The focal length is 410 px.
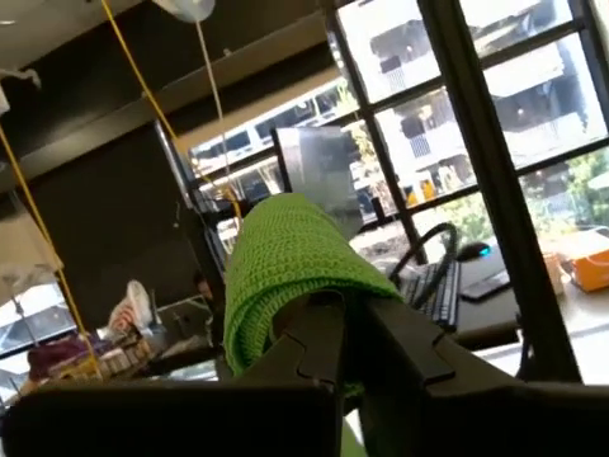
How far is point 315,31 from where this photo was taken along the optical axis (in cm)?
315.3

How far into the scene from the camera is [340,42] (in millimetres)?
3174

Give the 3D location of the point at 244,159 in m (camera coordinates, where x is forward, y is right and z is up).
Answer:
(3.442, -0.505, 0.577)

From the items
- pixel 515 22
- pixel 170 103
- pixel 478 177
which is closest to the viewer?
pixel 478 177

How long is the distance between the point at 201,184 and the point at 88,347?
1.610 metres

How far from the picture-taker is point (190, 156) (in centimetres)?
350.0

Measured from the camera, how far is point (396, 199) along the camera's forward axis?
333.4 cm

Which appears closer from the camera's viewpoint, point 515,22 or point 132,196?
point 515,22

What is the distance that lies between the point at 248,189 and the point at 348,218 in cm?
225.0

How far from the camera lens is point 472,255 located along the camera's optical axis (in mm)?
1330

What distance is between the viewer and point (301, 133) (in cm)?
104.9

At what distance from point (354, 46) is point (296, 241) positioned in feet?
11.207

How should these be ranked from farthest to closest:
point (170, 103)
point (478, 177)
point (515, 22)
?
point (170, 103), point (515, 22), point (478, 177)

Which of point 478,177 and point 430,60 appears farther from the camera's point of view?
point 430,60

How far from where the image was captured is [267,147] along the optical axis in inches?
134.28

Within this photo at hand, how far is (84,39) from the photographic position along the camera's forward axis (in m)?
3.459

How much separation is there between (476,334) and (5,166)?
4114 mm

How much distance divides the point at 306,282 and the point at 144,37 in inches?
152.49

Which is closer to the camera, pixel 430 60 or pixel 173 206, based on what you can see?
pixel 430 60

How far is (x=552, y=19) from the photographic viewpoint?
2.909 m

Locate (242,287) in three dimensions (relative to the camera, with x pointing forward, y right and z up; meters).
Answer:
(0.101, -0.015, -0.015)

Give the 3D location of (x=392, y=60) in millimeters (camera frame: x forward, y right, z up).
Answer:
(3166, 681, 1299)

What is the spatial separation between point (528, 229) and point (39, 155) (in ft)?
13.401
